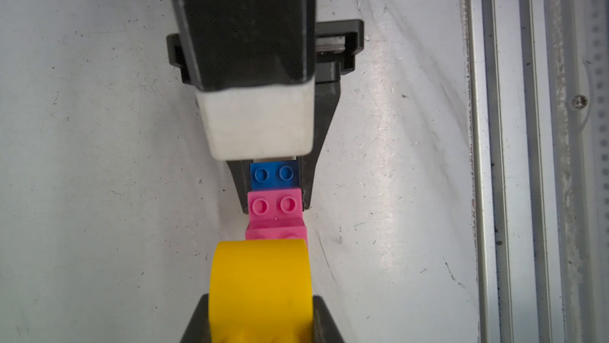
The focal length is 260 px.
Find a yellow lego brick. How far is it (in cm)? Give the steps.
Position in the image: (261, 278)
Endpoints: (208, 315), (312, 315)
Apparent span = 312 - 208 = 104 px
Real span ≈ 3.1 cm
Depth = focal length · real span / apparent span = 260 · 3.1 / 104 = 7.8 cm
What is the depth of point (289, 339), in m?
0.076
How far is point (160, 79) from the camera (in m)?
0.210
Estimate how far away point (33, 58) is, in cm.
21.3
